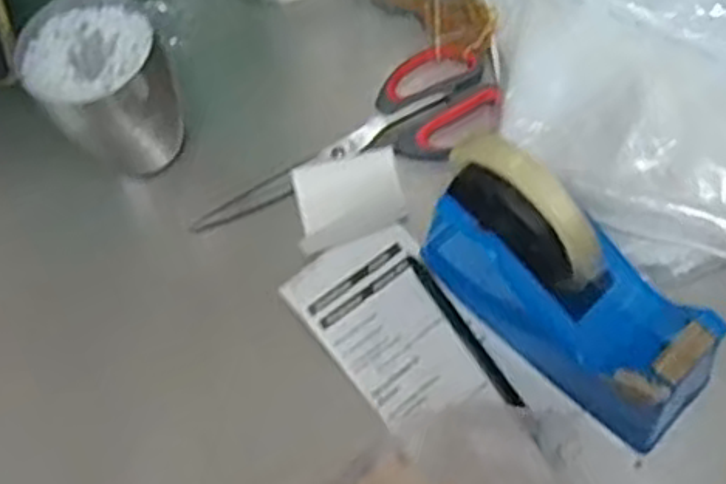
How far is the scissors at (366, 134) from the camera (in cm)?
55.1
